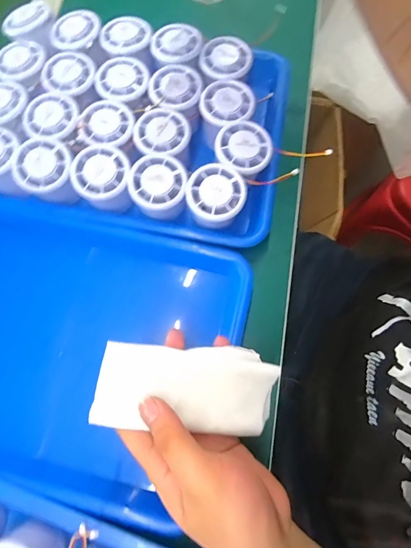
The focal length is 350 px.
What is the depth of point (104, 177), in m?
0.330
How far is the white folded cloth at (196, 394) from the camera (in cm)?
26.4
